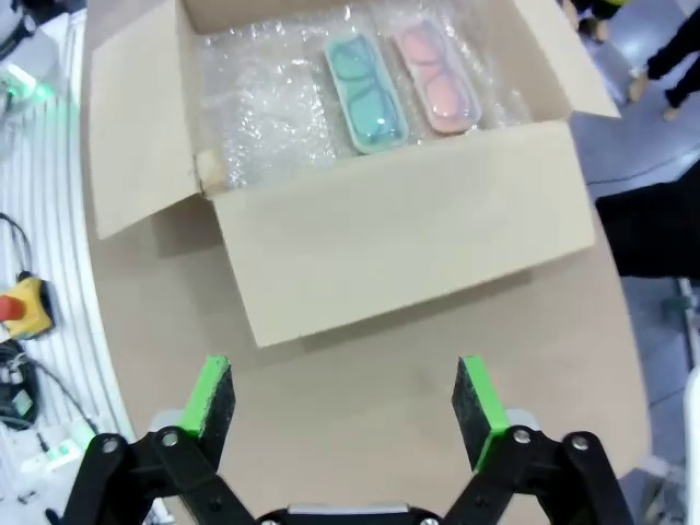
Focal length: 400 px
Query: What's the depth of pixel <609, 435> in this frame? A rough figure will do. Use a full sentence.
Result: From the viewpoint of this photo, pixel <609, 435> is 0.39 metres away.
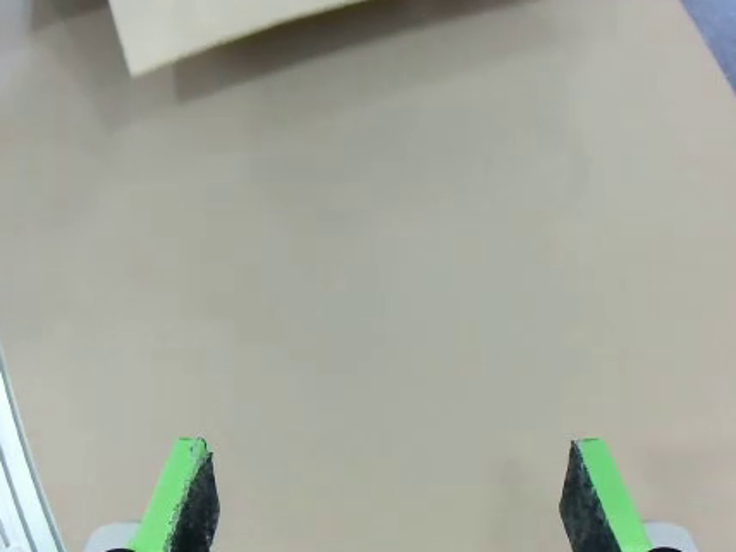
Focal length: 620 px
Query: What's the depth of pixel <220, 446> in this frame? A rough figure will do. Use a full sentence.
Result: From the viewpoint of this photo, pixel <220, 446> is 0.38 metres away.
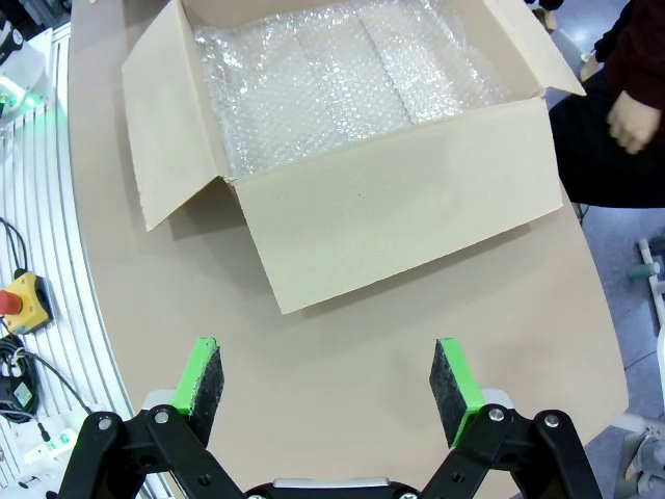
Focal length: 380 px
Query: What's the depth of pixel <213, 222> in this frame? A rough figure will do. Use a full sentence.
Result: From the viewpoint of this photo, pixel <213, 222> is 0.40 metres away.
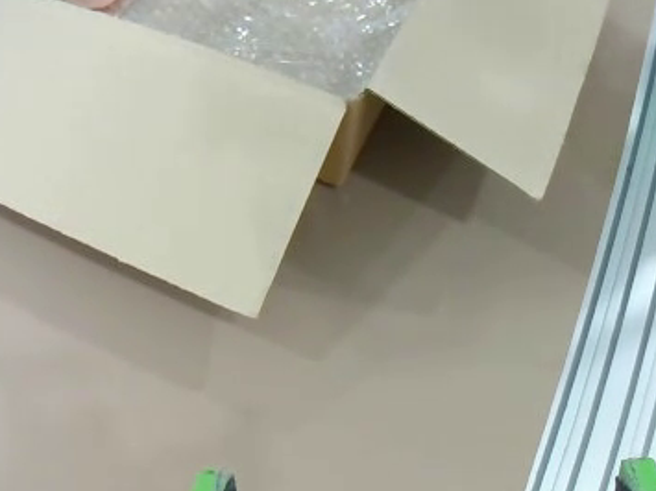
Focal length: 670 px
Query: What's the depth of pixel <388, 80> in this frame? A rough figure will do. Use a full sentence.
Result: From the viewpoint of this photo, pixel <388, 80> is 0.36 metres away.
